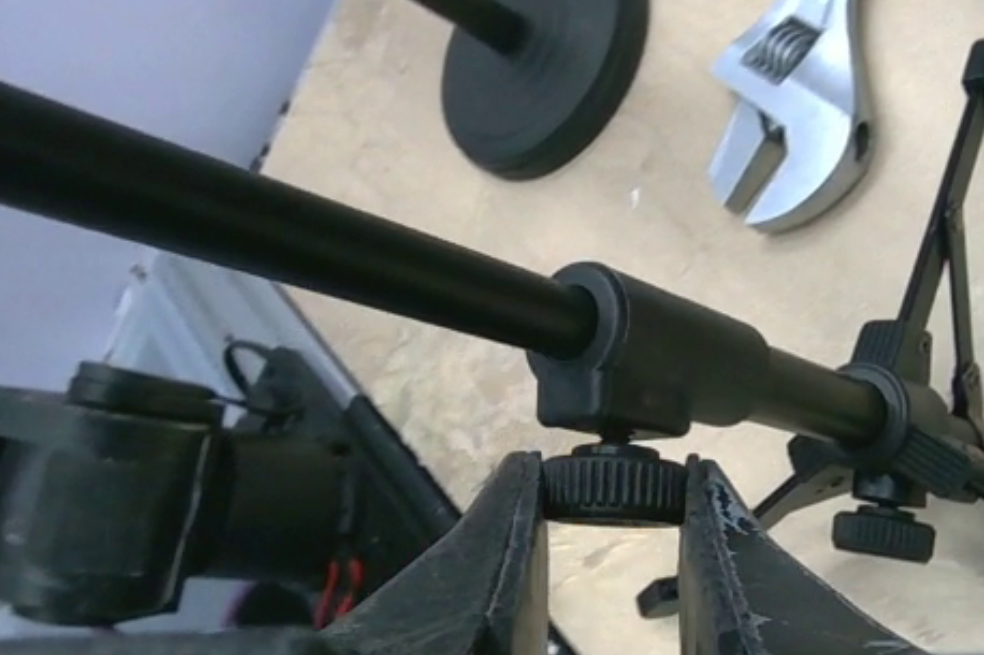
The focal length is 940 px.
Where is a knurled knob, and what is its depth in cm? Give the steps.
Location: (624, 479)
Edge pixels: (542, 482), (684, 489)
Size in pixels = √((684 − 542)² + (489 − 482)²) = 142 px
Physical size ≈ 1.9 cm
Distance from the camera = focal length × physical size / size in pixels = 940 × 1.9 / 142 = 12.6 cm
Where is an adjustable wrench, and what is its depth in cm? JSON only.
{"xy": [806, 76], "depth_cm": 29.0}
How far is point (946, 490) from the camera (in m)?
0.186
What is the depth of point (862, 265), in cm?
28.1
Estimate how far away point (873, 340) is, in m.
0.205
